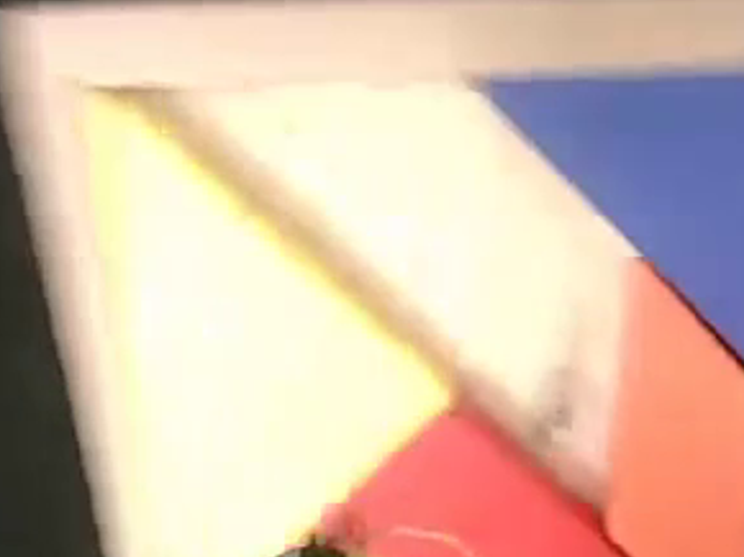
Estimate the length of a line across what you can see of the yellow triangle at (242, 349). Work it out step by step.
True span ≈ 4.5 cm
Opposite edges: (122, 361), (390, 335)
Span in the image = √((390 − 122)² + (361 − 335)²) = 269 px
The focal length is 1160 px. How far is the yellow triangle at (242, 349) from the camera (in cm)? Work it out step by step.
Distance from the camera = focal length × true span ÷ span in the image = 1160 × 4.5 ÷ 269 = 19.4 cm
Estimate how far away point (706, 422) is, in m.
0.196
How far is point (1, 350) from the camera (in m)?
0.194
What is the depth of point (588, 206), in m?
0.179
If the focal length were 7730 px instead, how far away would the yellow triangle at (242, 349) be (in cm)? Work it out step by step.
Distance from the camera = focal length × true span ÷ span in the image = 7730 × 4.5 ÷ 269 = 129.3 cm
